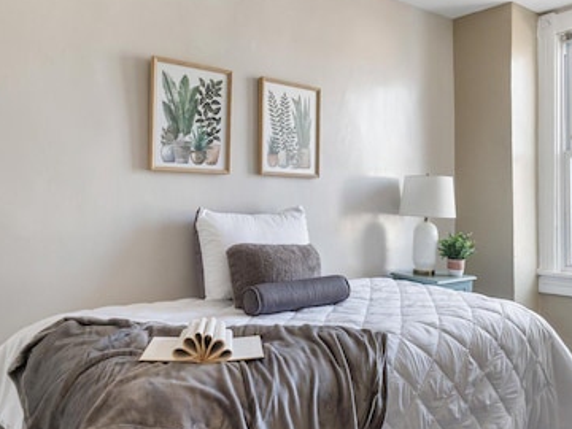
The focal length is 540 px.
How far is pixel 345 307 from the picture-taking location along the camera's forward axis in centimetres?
218

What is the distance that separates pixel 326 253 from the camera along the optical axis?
3138mm

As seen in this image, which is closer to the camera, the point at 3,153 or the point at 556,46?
the point at 3,153

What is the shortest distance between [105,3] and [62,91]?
432 millimetres

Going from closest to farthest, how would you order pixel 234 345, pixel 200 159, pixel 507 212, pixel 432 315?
pixel 234 345
pixel 432 315
pixel 200 159
pixel 507 212

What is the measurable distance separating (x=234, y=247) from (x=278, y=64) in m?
1.12

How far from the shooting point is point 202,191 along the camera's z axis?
266 cm

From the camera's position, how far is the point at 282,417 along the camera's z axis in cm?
128

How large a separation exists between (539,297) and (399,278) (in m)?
1.10

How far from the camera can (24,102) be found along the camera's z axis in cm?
220

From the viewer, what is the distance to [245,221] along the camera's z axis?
8.40 feet

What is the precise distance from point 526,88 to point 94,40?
8.88 feet

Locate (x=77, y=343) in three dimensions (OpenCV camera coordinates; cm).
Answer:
(-59, 37, 159)

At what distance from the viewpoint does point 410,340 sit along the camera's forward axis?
1.72m

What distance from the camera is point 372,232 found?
3381 mm

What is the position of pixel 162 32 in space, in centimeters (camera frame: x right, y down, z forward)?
(-55, -82, 255)

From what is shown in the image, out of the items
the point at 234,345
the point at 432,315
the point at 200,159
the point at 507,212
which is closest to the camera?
the point at 234,345

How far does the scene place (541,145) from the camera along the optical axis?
3.61 meters

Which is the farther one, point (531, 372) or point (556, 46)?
point (556, 46)

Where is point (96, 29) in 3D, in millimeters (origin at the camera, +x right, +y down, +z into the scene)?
(-782, -768, 2376)

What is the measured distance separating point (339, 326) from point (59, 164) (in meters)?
1.33

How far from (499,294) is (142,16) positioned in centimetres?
270

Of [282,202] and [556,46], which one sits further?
[556,46]
